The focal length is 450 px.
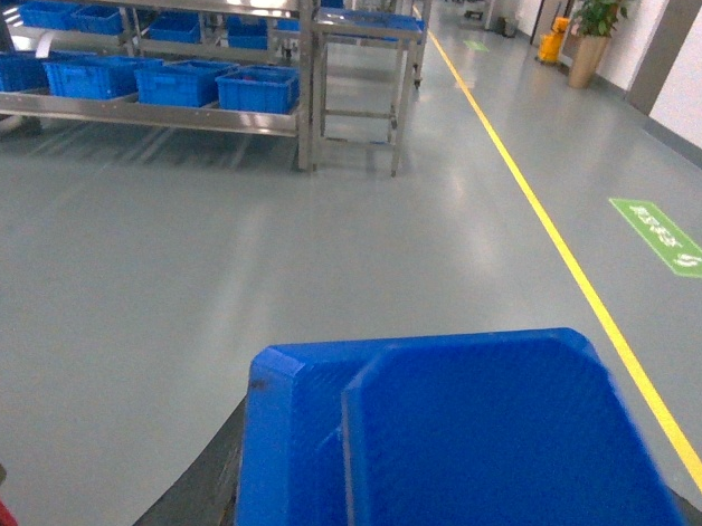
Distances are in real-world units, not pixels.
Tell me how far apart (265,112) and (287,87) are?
168 mm

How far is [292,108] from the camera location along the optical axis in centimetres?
249.5

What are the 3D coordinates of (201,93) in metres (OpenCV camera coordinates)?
(-0.764, -0.872, 2.343)

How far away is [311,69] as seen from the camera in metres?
2.290

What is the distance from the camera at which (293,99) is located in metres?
2.485

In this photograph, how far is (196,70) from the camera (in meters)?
2.591

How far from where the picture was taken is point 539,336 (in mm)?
63

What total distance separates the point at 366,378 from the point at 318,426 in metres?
0.017

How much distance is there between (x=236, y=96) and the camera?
89.47 inches

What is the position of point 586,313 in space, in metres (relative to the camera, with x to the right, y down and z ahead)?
(0.923, 0.198, 1.748)

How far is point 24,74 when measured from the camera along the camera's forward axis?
2.306m

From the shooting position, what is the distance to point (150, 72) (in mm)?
2248

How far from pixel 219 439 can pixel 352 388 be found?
1.18 inches

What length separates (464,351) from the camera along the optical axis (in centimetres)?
6.0

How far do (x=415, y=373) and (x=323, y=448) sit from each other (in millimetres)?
20

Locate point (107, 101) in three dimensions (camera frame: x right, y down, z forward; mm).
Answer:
(-1204, -805, 2270)
